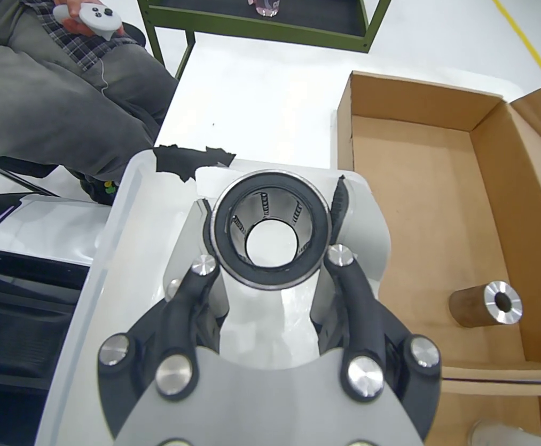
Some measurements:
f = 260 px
Range to the surface at [32, 68]? [mm] No need to be exact. Number only.
=> 391
i need the depth for the linear bearing at [220, 229]
[mm] No need to be exact. Number only.
=> 110
Range to the surface at [359, 108]? [mm] No need to be exact. Number only.
=> 342
What's the distance to the surface at [64, 272] from the camera position? [mm] No need to be exact. Number only.
=> 524
Find the distance between the surface at [28, 438] and the camera. [mm] No need to be exact. Number only.
=> 437
